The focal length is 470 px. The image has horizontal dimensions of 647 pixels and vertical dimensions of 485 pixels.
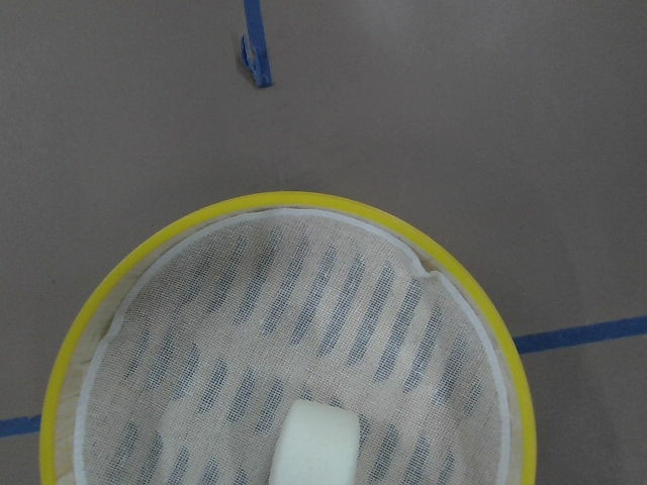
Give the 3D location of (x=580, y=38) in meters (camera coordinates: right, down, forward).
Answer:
(0.151, -0.121, 0.275)

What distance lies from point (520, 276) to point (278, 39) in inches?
7.91

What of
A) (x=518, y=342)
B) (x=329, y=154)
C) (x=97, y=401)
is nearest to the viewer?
(x=97, y=401)

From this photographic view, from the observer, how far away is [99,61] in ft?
0.968

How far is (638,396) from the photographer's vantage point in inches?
9.76

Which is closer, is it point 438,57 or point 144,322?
point 144,322

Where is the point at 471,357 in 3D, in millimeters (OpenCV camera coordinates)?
(72, 55, 229)

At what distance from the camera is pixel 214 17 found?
11.54 inches

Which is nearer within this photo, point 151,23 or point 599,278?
point 599,278

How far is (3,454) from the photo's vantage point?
0.894ft

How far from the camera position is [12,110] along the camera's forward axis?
0.296 metres

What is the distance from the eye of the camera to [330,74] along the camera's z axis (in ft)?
0.935

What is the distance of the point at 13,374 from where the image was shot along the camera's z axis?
27.8 centimetres

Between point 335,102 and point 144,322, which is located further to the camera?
point 335,102

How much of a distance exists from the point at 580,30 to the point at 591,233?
121 mm

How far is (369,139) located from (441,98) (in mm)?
49

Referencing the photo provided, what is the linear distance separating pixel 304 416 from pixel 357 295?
64 mm

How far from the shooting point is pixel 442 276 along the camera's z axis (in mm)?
225

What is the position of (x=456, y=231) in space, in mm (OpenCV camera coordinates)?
(76, -7, 268)

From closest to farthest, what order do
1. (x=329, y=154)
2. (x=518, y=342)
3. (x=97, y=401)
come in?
(x=97, y=401) < (x=518, y=342) < (x=329, y=154)

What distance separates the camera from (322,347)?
24.1 centimetres

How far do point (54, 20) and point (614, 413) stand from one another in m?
0.406

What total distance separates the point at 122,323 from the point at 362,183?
0.494ft
